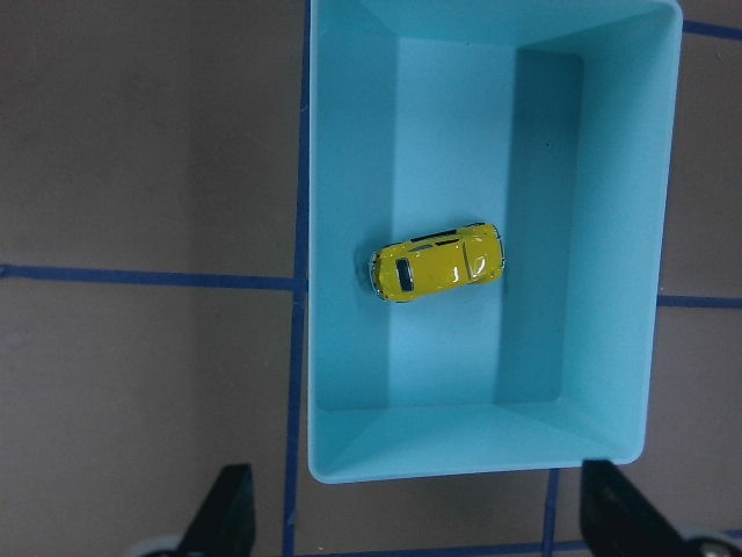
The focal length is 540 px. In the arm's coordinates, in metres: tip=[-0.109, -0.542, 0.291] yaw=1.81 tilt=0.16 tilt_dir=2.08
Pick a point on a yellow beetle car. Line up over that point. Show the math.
Yellow beetle car: at (431, 263)
Where the gripper would land: (336, 333)
Offset right in the image ≈ 0.069 m
Offset up in the image ≈ 0.056 m
Image right, in the arm's axes = (cos(yaw), sin(yaw)) = (cos(1.81), sin(1.81)) = (-0.237, 0.972)
Image up, in the arm's axes = (-sin(yaw), cos(yaw)) = (-0.972, -0.237)
Move = offset right × image right + offset up × image up = 0.069 × (-0.237, 0.972) + 0.056 × (-0.972, -0.237) = (-0.071, 0.054) m
Target = tip + move = (-0.109, -0.542) + (-0.071, 0.054) = (-0.180, -0.488) m
Length of the move = √((-0.071)² + 0.054²) = 0.089 m
Lined up to begin with (within 0.02 m)? 0.089 ≥ 0.02, so no
